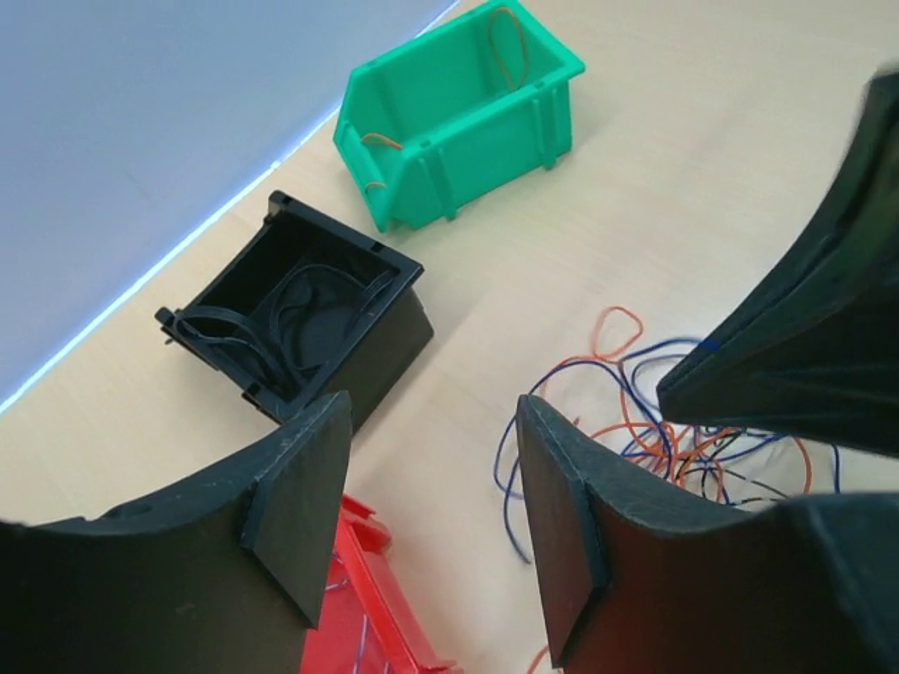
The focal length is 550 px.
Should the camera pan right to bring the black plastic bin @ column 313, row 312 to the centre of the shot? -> no
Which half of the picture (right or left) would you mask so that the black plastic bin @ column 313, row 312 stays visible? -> right
